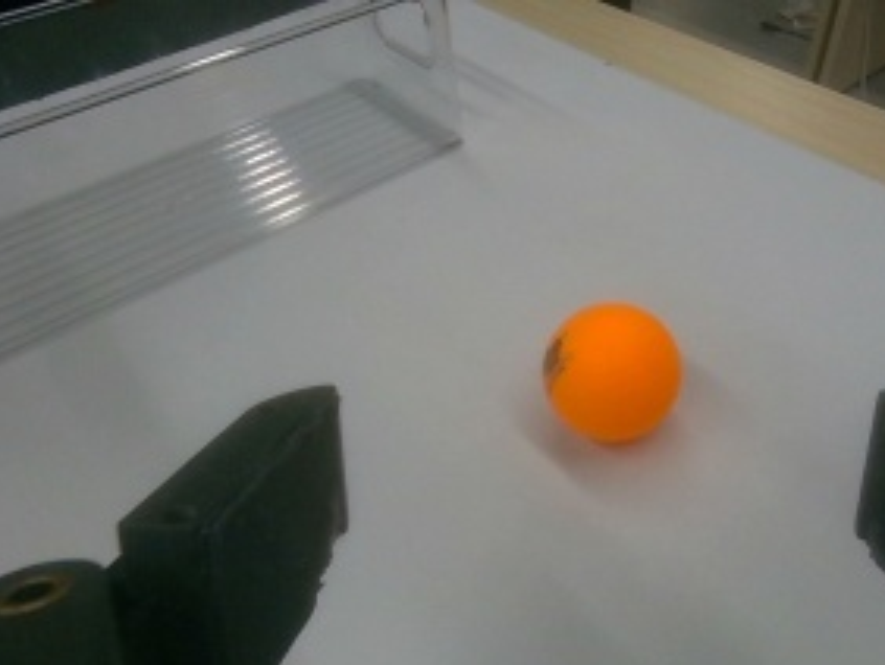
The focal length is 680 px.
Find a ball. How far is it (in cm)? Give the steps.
Pixel: (616, 371)
Edges: (581, 437), (644, 311)
Size in pixels = √((644 - 581)² + (437 - 311)²) = 141 px
True size ≈ 4.0 cm
Depth = focal length · true size / size in pixels = 680 · 4.0 / 141 = 19.3 cm
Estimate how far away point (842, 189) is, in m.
0.295
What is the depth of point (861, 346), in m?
0.236
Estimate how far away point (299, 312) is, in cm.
25.5
